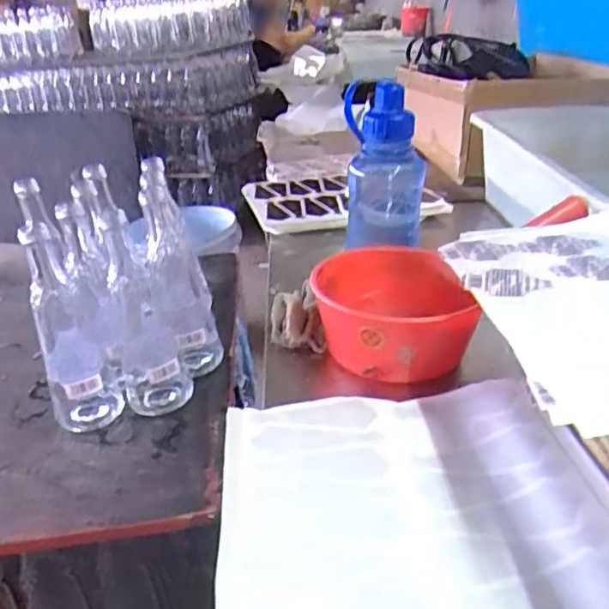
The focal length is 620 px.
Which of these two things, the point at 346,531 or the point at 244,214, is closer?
the point at 346,531

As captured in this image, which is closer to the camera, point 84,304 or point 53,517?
point 53,517

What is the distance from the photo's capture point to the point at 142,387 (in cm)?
66.0

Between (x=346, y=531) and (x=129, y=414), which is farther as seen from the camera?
(x=129, y=414)

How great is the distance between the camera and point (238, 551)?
1.376 ft

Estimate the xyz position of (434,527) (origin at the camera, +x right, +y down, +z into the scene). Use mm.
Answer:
(90, 155, 430)

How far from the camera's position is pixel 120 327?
640 mm

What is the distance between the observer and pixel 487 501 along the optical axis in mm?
452

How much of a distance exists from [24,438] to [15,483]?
70 mm

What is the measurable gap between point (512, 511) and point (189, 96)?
2.134m

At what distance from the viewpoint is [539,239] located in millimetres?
613

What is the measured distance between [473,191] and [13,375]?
2.828 feet

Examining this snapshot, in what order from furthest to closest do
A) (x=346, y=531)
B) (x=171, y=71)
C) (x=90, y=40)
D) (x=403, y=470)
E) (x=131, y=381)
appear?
(x=90, y=40), (x=171, y=71), (x=131, y=381), (x=403, y=470), (x=346, y=531)

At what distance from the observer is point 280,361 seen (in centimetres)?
66.4

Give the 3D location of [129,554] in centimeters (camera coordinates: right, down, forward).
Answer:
(-17.2, 24.5, 60.6)

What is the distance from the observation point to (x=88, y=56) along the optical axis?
2624mm

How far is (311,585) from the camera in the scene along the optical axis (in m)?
0.391

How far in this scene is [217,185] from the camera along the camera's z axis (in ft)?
8.088

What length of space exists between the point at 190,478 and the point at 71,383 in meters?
0.156

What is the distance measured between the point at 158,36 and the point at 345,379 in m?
2.046

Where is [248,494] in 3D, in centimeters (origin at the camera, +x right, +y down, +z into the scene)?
(-4.2, 14.3, 46.6)

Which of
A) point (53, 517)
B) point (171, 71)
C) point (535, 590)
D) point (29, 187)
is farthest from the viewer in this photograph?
point (171, 71)

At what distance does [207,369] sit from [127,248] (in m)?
0.170
